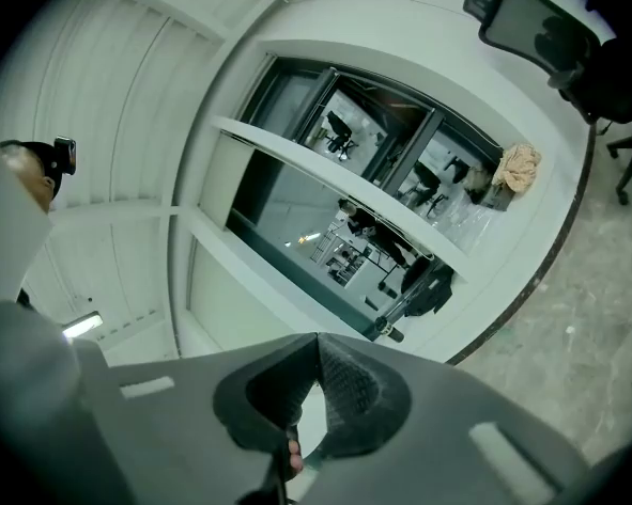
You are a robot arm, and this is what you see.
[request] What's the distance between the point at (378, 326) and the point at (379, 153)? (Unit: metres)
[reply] About 1.552 m, straight-line.
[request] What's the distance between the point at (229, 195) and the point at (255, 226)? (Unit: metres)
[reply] About 0.469 m, straight-line.
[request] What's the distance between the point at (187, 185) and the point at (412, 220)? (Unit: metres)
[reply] About 1.721 m, straight-line.
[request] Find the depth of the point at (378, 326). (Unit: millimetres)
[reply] The point at (378, 326) sits about 843 mm away.
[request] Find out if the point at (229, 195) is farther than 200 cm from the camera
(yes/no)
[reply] no
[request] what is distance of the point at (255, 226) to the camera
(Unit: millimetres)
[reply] It's 1609 mm away.
